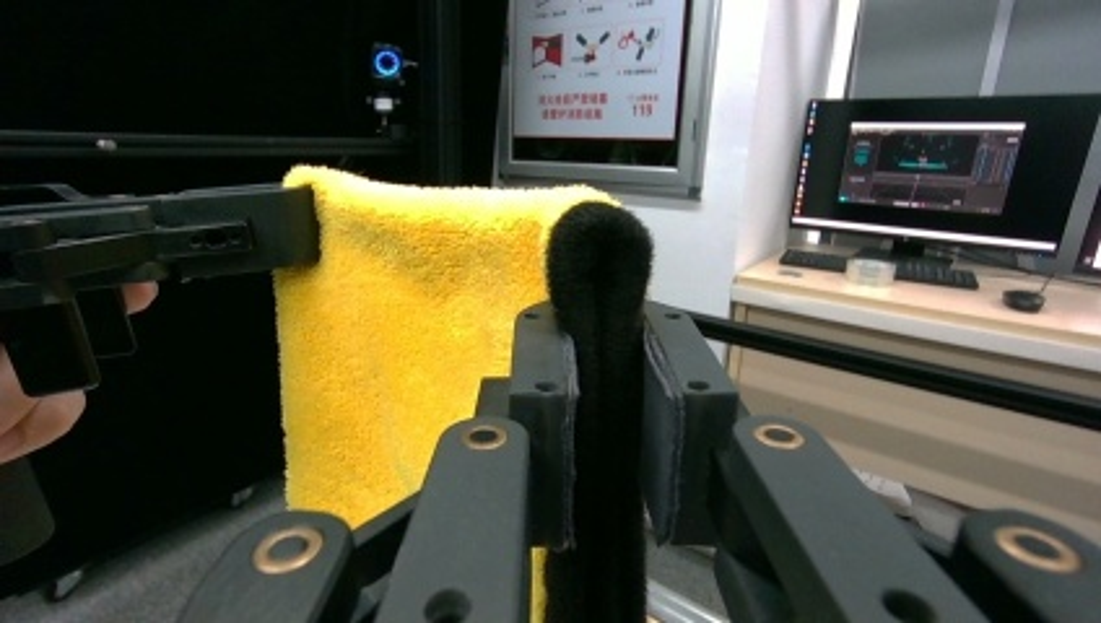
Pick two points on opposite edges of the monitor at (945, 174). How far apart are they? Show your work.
True size: about 35.5 cm
Edges: (945, 99), (945, 245)
Size in the image = 245 - 99 = 146 px
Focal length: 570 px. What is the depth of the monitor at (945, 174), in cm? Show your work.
Distance = focal length * true size / size in the image = 570 * 35.5 / 146 = 138.6 cm
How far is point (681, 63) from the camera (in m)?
1.313
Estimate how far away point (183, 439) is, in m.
1.458
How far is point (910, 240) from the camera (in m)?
1.481
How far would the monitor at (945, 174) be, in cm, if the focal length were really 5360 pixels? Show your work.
Distance = focal length * true size / size in the image = 5360 * 35.5 / 146 = 1303.3 cm
